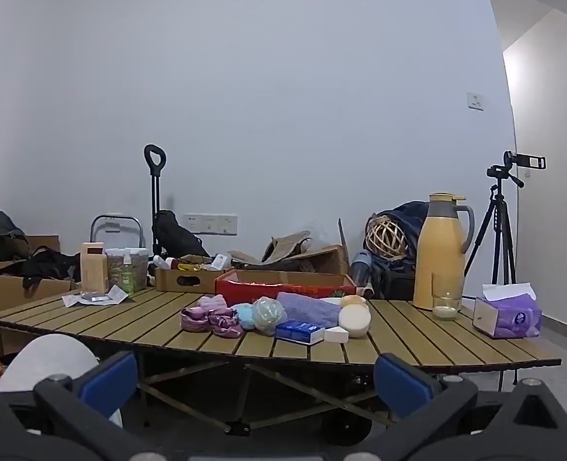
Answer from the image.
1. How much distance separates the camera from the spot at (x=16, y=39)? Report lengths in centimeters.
The camera is separated from the spot at (x=16, y=39) by 170.7 cm.
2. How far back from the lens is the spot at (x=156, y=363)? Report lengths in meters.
From the lens, the spot at (x=156, y=363) is about 0.620 m away.
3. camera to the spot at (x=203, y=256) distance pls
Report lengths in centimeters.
The depth of the spot at (x=203, y=256) is 145.3 cm.
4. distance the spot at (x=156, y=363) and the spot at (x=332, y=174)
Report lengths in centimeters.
The straight-line distance between the spot at (x=156, y=363) and the spot at (x=332, y=174) is 121.6 cm.
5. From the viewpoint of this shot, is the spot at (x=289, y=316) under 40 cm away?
No.
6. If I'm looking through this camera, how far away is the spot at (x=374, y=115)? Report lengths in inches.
The spot at (x=374, y=115) lies at roughly 63.9 in from the camera.
